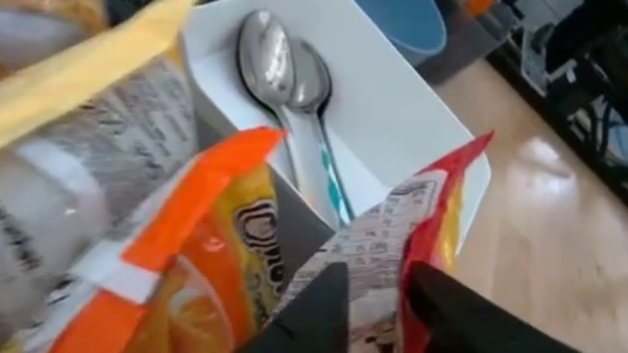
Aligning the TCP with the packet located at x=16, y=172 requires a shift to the left.
